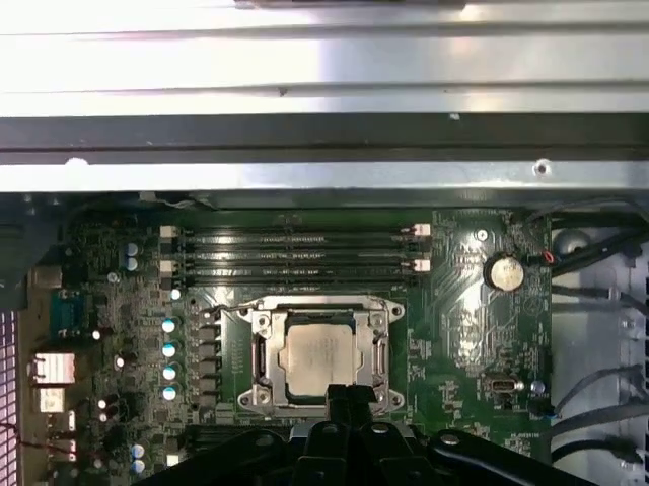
What depth would a depth sensor at the camera report for the motherboard at (477, 335)? Report lengths in centimeters. No need to be exact. Number only.
Answer:
25
What's the distance from my viewpoint to the socket at (266, 322)? Report lengths in centimeters. No need to be exact. Number only.
Answer:
25
From this vantage point, how far off is pixel (518, 240)? Report lengths in centimeters. No need to be exact. Number only.
Answer:
25
the depth at the cpu at (316, 354)? Report lengths in centimeters. No need to be exact. Number only.
Answer:
24
